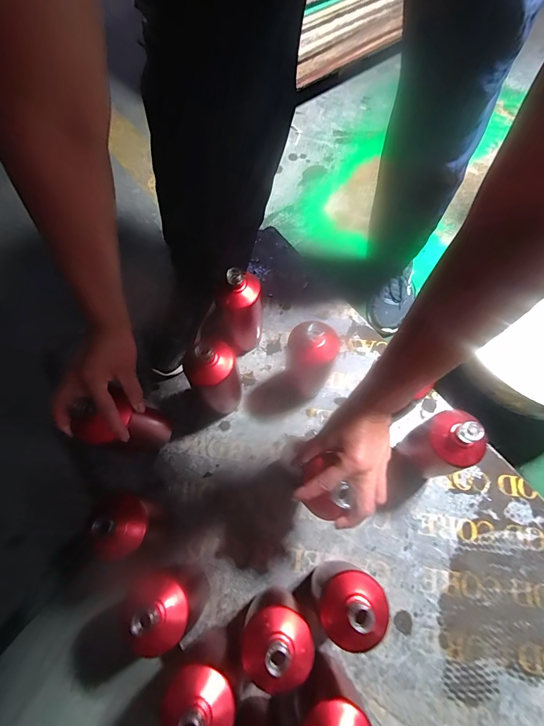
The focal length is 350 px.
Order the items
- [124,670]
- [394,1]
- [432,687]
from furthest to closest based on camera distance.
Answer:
[394,1]
[124,670]
[432,687]

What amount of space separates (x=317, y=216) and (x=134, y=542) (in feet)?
2.968

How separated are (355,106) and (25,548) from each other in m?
1.589

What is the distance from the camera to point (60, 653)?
607 millimetres

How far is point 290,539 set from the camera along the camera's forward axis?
22.94 inches

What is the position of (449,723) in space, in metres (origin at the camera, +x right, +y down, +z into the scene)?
(0.245, 0.495, 0.481)

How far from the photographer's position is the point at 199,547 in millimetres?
577

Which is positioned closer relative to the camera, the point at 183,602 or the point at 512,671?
the point at 183,602

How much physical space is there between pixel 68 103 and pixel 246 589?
0.628 metres

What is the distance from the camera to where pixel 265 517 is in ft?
1.962

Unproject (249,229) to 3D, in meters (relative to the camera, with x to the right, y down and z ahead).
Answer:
(-0.035, -0.202, 0.531)

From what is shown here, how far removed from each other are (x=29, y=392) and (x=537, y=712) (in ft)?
3.358

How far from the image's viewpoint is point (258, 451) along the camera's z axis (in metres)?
0.643

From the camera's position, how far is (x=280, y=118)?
0.466 m

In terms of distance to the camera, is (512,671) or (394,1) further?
(394,1)

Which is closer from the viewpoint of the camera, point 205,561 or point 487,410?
point 205,561

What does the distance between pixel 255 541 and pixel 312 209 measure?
0.865 m

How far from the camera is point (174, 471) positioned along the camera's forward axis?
2.069ft

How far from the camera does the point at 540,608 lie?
1.766 ft

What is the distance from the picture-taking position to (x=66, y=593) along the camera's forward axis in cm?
65.9

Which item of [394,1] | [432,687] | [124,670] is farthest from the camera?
[394,1]

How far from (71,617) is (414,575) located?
612mm

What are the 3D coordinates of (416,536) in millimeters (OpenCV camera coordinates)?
(241, 290, 583)
